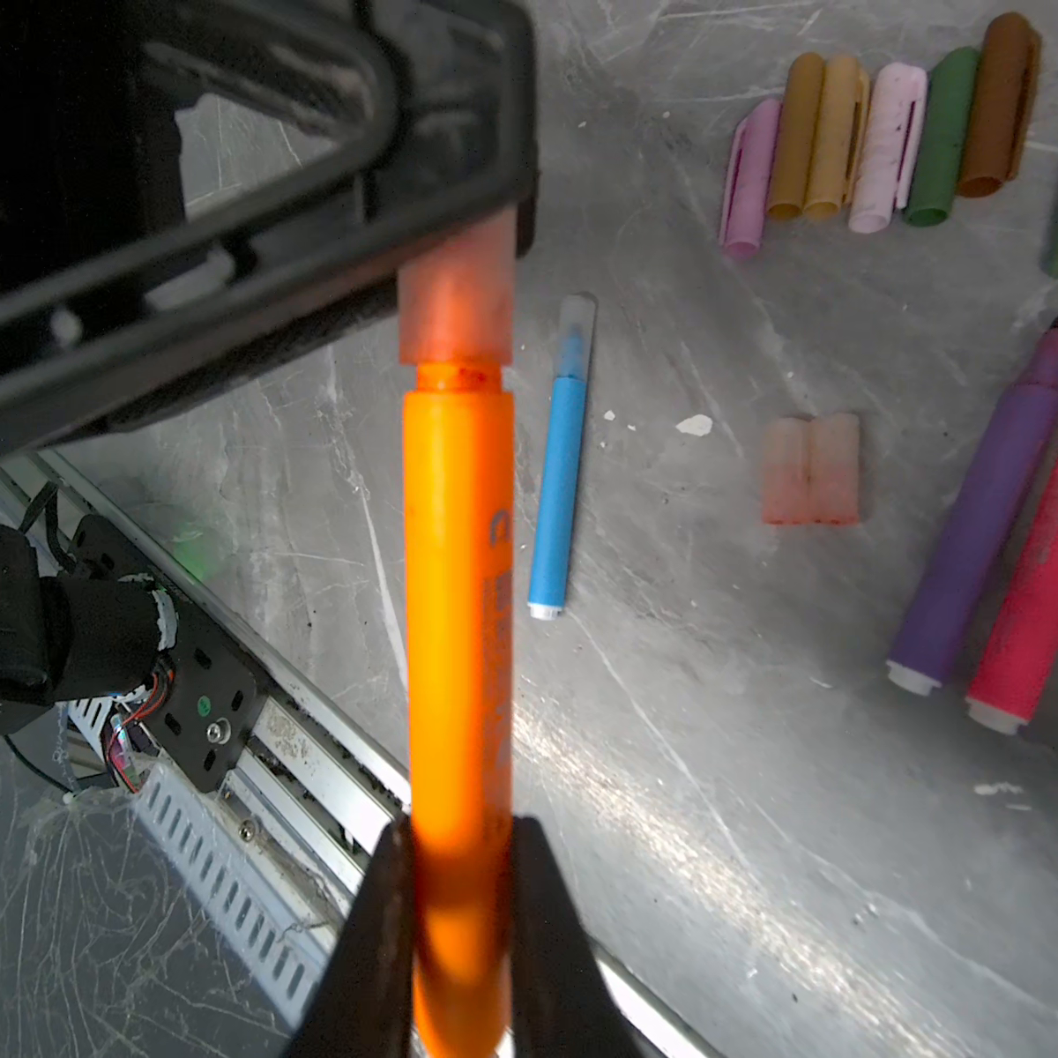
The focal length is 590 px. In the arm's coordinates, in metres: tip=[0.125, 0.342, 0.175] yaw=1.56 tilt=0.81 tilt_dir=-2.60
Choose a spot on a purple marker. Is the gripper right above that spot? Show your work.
Purple marker: pixel (1026, 413)
Spot straight below the gripper: (650, 721)
Offset right in the picture ≈ 0.125 m
Offset up in the picture ≈ 0.094 m
Picture right, in the arm's axes = (cos(yaw), sin(yaw)) = (cos(1.56), sin(1.56)) = (0.011, 1.000)
Picture up, in the arm's axes = (-sin(yaw), cos(yaw)) = (-1.000, 0.011)
Move = offset right · picture right + offset up · picture up = 0.125 · (0.011, 1.000) + 0.094 · (-1.000, 0.011) = (-0.093, 0.126) m
Goal = tip + move = (0.125, 0.342) + (-0.093, 0.126) = (0.032, 0.468) m
Distance to move = √((-0.093)² + 0.126²) = 0.157 m
Lined up (within 0.02 m)? 0.157 ≥ 0.02, so no
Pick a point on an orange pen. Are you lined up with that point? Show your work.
Orange pen: pixel (467, 420)
Spot straight below the gripper: (650, 721)
Offset right in the picture ≈ 0.019 m (measured in the arm's xy plane; from this camera angle, the point appears left of the landing spot)
Offset up in the picture ≈ 0.054 m
Picture right, in the arm's axes = (cos(yaw), sin(yaw)) = (cos(1.56), sin(1.56)) = (0.011, 1.000)
Picture up, in the arm's axes = (-sin(yaw), cos(yaw)) = (-1.000, 0.011)
Move = offset right · picture right + offset up · picture up = 0.019 · (0.011, 1.000) + 0.054 · (-1.000, 0.011) = (-0.054, 0.020) m
Goal = tip + move = (0.125, 0.342) + (-0.054, 0.020) = (0.071, 0.362) m
Distance to move = √((-0.054)² + 0.020²) = 0.058 m
Lined up (within 0.02 m)? 0.058 ≥ 0.02, so no
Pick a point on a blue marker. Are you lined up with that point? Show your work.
Blue marker: pixel (550, 570)
Spot straight below the gripper: (650, 721)
Offset right in the picture ≈ -0.034 m
Offset up in the picture ≈ 0.057 m
Picture right, in the arm's axes = (cos(yaw), sin(yaw)) = (cos(1.56), sin(1.56)) = (0.011, 1.000)
Picture up, in the arm's axes = (-sin(yaw), cos(yaw)) = (-1.000, 0.011)
Move = offset right · picture right + offset up · picture up = -0.034 · (0.011, 1.000) + 0.057 · (-1.000, 0.011) = (-0.057, -0.033) m
Goal = tip + move = (0.125, 0.342) + (-0.057, -0.033) = (0.068, 0.309) m
Distance to move = √((-0.057)² + (-0.033)²) = 0.066 m
Lined up (within 0.02 m)? 0.066 ≥ 0.02, so no
